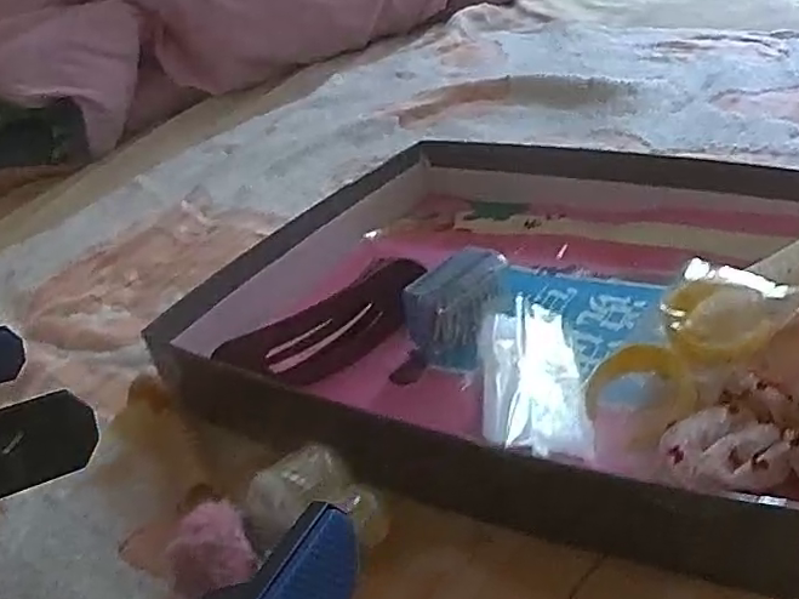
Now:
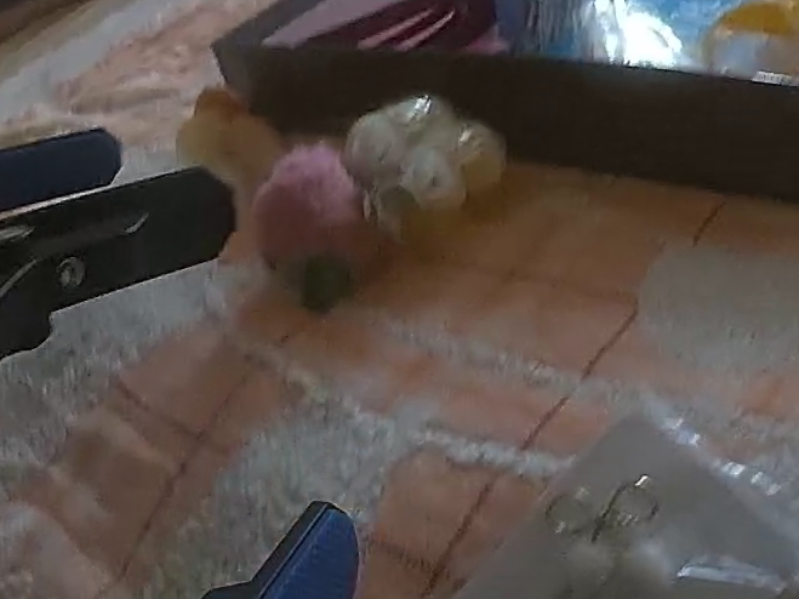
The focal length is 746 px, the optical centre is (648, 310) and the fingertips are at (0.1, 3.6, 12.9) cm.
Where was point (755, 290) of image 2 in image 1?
out of view
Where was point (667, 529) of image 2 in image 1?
out of view
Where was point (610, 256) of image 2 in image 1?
out of view
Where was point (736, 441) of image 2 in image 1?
out of view
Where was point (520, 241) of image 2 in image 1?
out of view
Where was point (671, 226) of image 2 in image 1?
[539, 598]
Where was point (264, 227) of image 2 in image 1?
[176, 577]
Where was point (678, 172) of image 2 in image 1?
[556, 534]
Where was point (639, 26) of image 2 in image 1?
[541, 340]
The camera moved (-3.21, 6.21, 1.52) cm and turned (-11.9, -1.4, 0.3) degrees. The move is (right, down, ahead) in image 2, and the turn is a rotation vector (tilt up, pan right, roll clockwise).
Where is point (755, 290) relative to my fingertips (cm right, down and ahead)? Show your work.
In image 1: out of view, so can't triangulate
Depth by eye ~ 17.6 cm
Right of the camera = (x - centre x) * depth / focal length = (755 - 648) * 17.6 / 746 = 2.5 cm
Down from the camera = (y - centre y) * depth / focal length = (290 - 310) * 17.6 / 746 = -0.5 cm
Offset = (right, down, depth) - fingertips = (2.5, -0.5, 17.6) - (0.1, 3.6, 12.9) = (2.4, -4.1, 4.7) cm
Between the fingers? no
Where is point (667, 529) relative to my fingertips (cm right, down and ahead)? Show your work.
In image 1: out of view, so can't triangulate
Depth by eye ~ 11.5 cm
Right of the camera = (x - centre x) * depth / focal length = (667 - 648) * 11.5 / 746 = 0.3 cm
Down from the camera = (y - centre y) * depth / focal length = (529 - 310) * 11.5 / 746 = 3.4 cm
Offset = (right, down, depth) - fingertips = (0.3, 3.4, 11.5) - (0.1, 3.6, 12.9) = (0.2, -0.2, -1.4) cm
Between the fingers? yes
